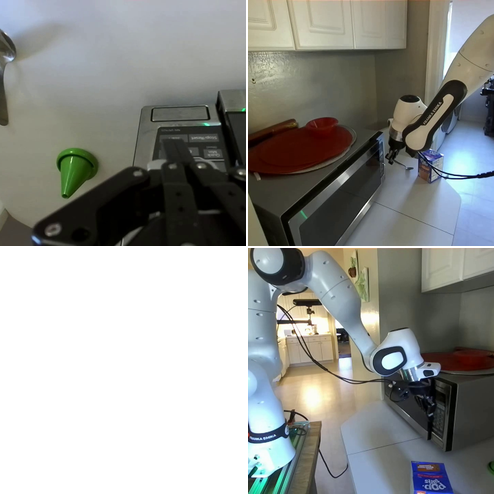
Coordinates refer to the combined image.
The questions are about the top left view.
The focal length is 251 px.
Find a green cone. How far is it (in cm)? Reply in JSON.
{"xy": [75, 171], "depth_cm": 38.9}
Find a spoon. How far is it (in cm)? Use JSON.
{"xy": [2, 78], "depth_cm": 34.0}
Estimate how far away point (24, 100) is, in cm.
35.9
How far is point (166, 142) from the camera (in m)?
0.158
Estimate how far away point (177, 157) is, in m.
0.139
